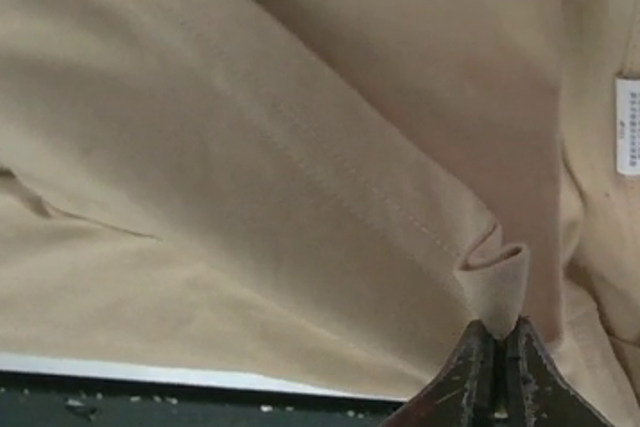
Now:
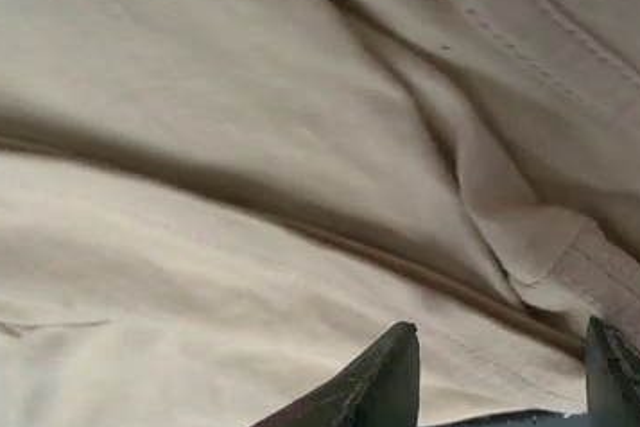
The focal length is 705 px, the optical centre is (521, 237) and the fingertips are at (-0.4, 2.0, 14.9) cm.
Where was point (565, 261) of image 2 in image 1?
[578, 319]
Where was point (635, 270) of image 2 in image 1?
[603, 335]
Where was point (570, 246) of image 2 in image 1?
[584, 313]
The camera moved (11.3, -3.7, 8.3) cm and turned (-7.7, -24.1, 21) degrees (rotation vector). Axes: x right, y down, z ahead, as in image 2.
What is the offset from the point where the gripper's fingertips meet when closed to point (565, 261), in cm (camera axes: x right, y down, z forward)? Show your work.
In image 1: (578, 319)
Lens distortion: small
Without the rotation = (578, 319) rotated by (7.7, 24.1, -21) degrees = (912, 140)
Disparity in x = 912 - 565 = 347 px
Pixels from centre = 912 - 521 = 391 px
Depth = (focal length · move right - pixels from centre · move ahead) / disparity = (705 · 11.3 - 391 · 8.3) / 347 = (7966.5 - 3245.3) / 347 = 4721.2 / 347 = 13.6 cm
Right of the camera = (x - centre x) · depth / focal length = (565 - 521) · 13.6 / 705 = 0.8 cm
Down from the camera = (y - centre y) · depth / focal length = (261 - 237) · 13.6 / 705 = 0.5 cm
Offset = (right, down, depth) - fingertips = (0.8, 0.5, 13.6) - (-0.4, 2.0, 14.9) = (1.2, -1.5, -1.3) cm
Would closing now pinch that exact spot? no
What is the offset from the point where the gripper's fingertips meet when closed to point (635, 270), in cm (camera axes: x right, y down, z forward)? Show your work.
In image 1: (603, 335)
Lens distortion: small
Without the rotation = (603, 335) rotated by (7.7, 24.1, -21) degrees = (949, 147)
Disparity in x = 949 - 635 = 314 px
Pixels from centre = 949 - 521 = 428 px
Depth = (focal length · move right - pixels from centre · move ahead) / disparity = (705 · 11.3 - 428 · 8.3) / 314 = (7966.5 - 3552.4) / 314 = 4414.1 / 314 = 14.1 cm
Right of the camera = (x - centre x) · depth / focal length = (635 - 521) · 14.1 / 705 = 2.3 cm
Down from the camera = (y - centre y) · depth / focal length = (270 - 237) · 14.1 / 705 = 0.7 cm
Offset = (right, down, depth) - fingertips = (2.3, 0.7, 14.1) - (-0.4, 2.0, 14.9) = (2.7, -1.3, -0.8) cm
Would closing now pinch that exact spot? maybe
